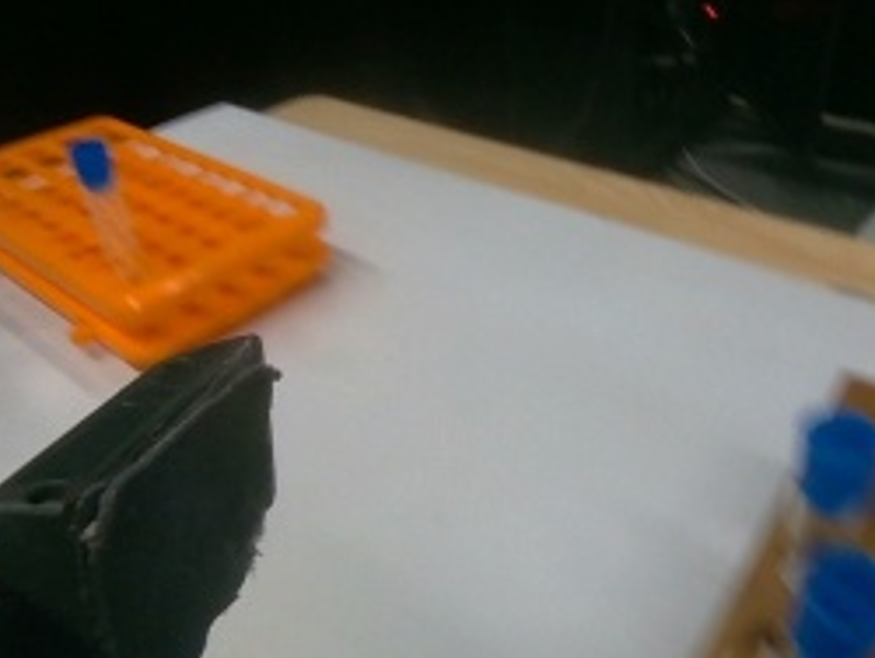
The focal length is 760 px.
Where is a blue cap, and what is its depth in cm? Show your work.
Pixel: (841, 442)
Opposite edges: (845, 411), (845, 512)
Span in pixels = 512 − 411 = 101 px
Physical span ≈ 2.1 cm
Distance from the camera = focal length × physical span / span in pixels = 760 × 2.1 / 101 = 15.8 cm
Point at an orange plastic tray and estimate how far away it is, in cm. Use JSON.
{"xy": [232, 250], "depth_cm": 38.2}
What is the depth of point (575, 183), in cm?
57.4
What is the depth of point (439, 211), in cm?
50.3
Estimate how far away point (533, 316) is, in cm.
40.6
